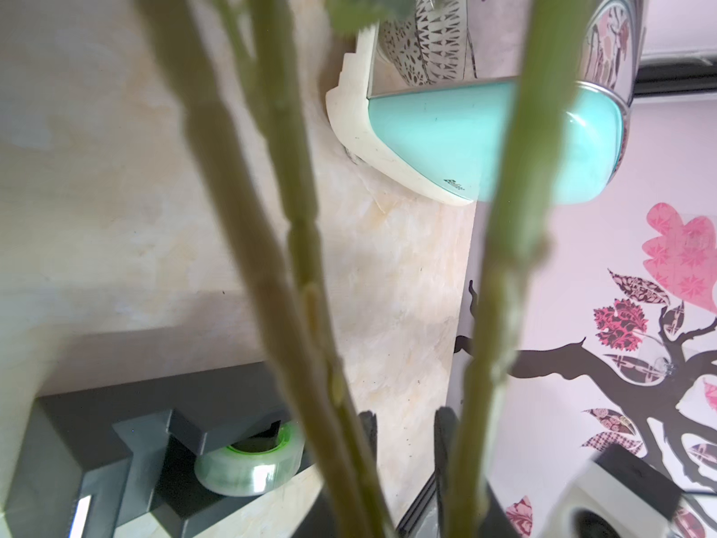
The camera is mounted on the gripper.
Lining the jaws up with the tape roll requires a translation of 74 millimetres left and 52 millimetres down.
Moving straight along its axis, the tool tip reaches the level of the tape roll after 17 millimetres.
